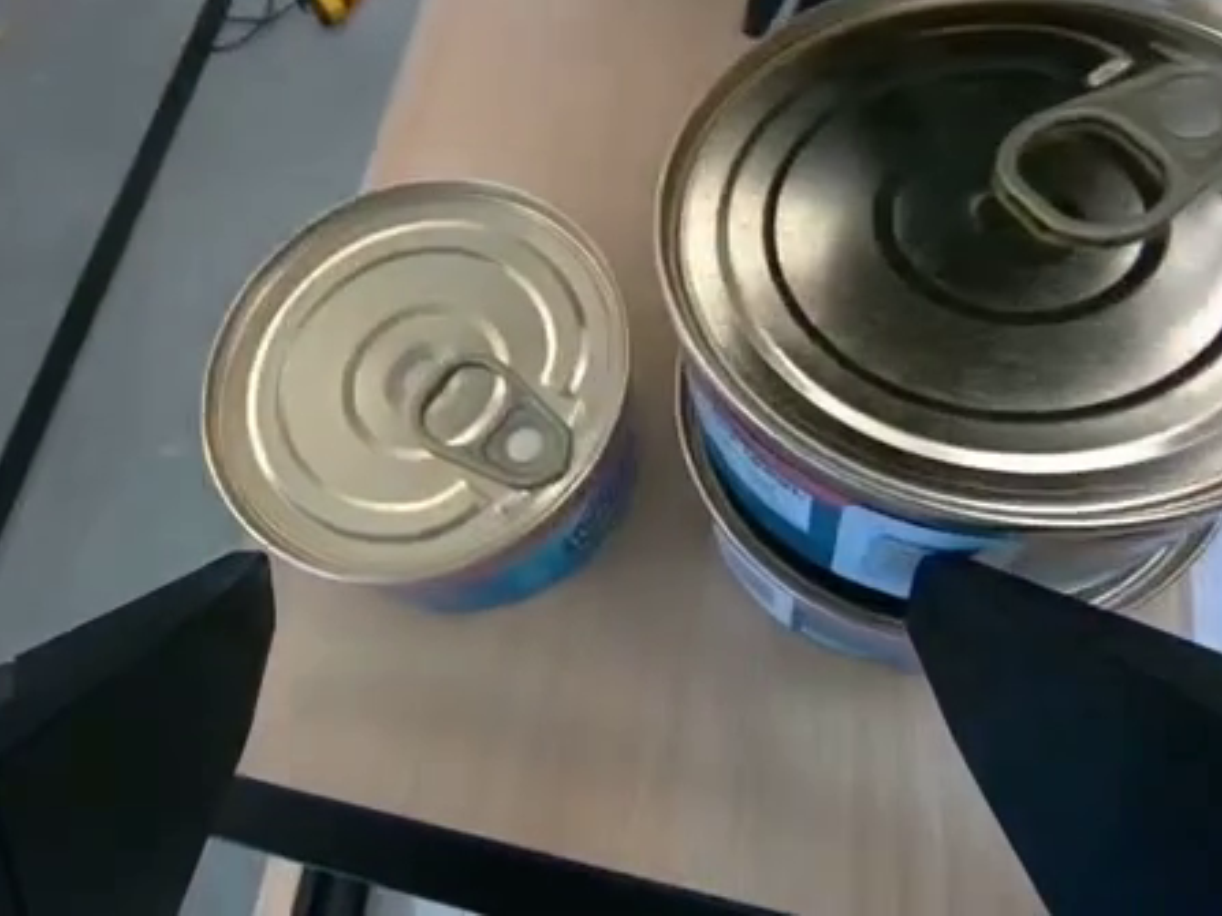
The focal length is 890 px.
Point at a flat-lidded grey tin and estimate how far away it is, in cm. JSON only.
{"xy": [419, 378], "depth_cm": 16.2}
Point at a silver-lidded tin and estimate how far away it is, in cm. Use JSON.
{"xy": [846, 616], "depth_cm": 14.2}
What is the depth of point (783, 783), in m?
0.16
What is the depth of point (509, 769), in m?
0.18
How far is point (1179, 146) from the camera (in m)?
0.10
